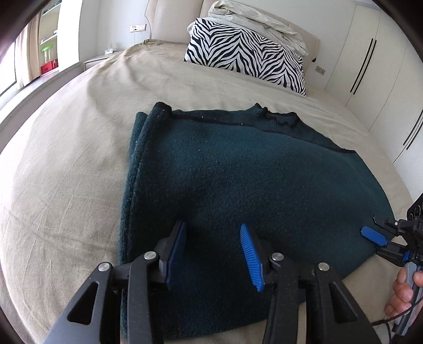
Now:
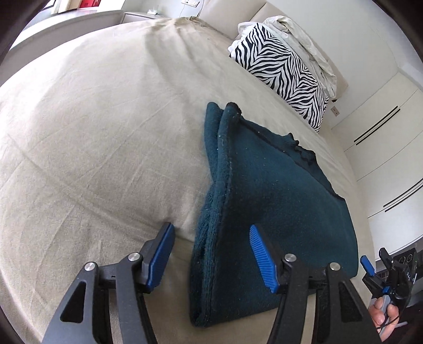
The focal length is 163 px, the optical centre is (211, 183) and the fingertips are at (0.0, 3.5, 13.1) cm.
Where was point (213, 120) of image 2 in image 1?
[136, 129]
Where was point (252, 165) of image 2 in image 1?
[180, 157]
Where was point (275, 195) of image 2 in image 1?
[213, 182]
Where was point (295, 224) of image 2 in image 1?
[261, 207]
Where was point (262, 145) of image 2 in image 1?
[206, 130]
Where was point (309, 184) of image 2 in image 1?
[289, 149]
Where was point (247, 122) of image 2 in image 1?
[186, 113]
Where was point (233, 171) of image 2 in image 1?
[143, 172]
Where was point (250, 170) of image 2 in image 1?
[174, 164]
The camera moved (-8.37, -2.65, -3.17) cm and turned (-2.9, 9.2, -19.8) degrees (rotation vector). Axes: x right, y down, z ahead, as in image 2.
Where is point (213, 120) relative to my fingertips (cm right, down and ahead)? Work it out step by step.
In image 1: (136, 129)
Lens distortion: large, but it has little effect on this depth
With the camera's turn undone = (136, 129) rotated by (2.9, -9.2, 19.8) degrees = (128, 85)
Disparity in x = 128 - 213 = -85 px
Pixels from centre = 128 - 211 = -83 px
Depth = (focal length * move right - pixels from centre * move ahead) / disparity = (163 * (-8.37) - (-83) * (-3.17)) / (-85) = (-1364.31 - 263.11) / (-85) = -1627.42 / (-85) = 19.1 cm
Right of the camera ~ 0.2 cm
Down from the camera ~ -7.7 cm
Offset = (right, down, depth) - fingertips = (0.2, -7.7, 19.1) - (0.0, 3.5, 13.1) = (0.2, -11.2, 6.0) cm
Between the fingers? no
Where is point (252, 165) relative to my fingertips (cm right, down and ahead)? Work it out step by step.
In image 1: (180, 157)
Lens distortion: small
With the camera's turn undone = (180, 157) rotated by (2.9, -9.2, 19.8) degrees = (165, 133)
Disparity in x = 165 - 252 = -87 px
Pixels from centre = 165 - 211 = -46 px
Depth = (focal length * move right - pixels from centre * move ahead) / disparity = (163 * (-8.37) - (-46) * (-3.17)) / (-87) = (-1364.31 - 145.82) / (-87) = -1510.13 / (-87) = 17.4 cm
Right of the camera = (x - centre x) * depth / focal length = (252 - 211) * 17.4 / 163 = 4.4 cm
Down from the camera = (y - centre y) * depth / focal length = (165 - 183) * 17.4 / 163 = -1.9 cm
Offset = (right, down, depth) - fingertips = (4.4, -1.9, 17.4) - (0.0, 3.5, 13.1) = (4.4, -5.4, 4.3) cm
Between the fingers? no
